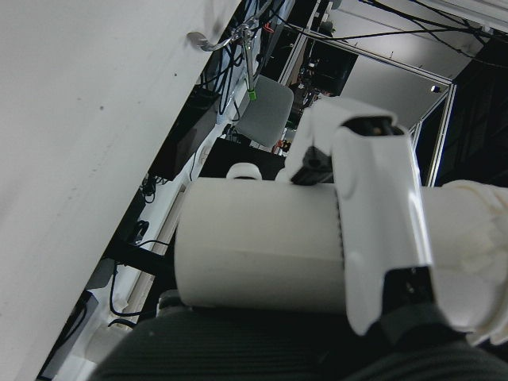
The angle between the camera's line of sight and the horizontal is 5 degrees.
